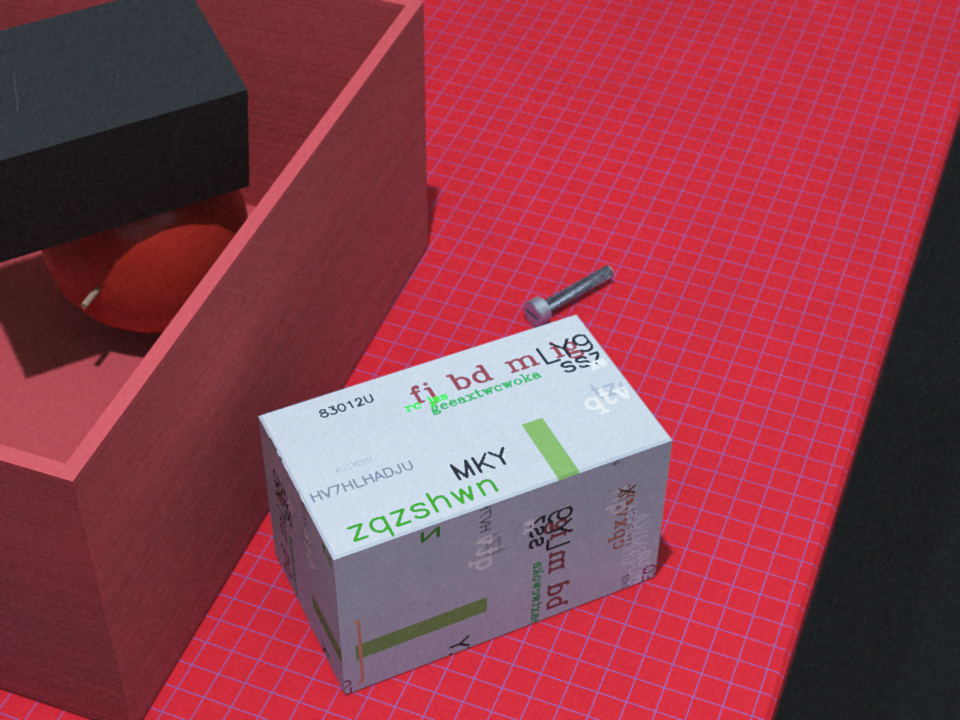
- The box at (464,498) or the bolt at (544,308), which one's closer?
- The box
- Point (720,347) or point (330,441), which one's closer?
- Point (330,441)
- Point (295,579) or point (417,178), which one's closer?
- Point (295,579)
- Point (238,356) or point (115,314), which one's closer?
- Point (238,356)
